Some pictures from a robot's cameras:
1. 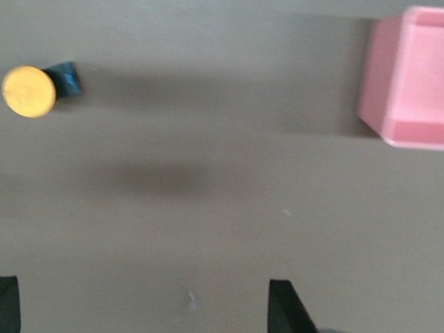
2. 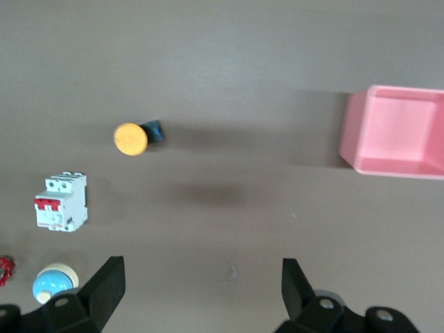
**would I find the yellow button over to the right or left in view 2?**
Left.

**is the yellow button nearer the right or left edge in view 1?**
Left.

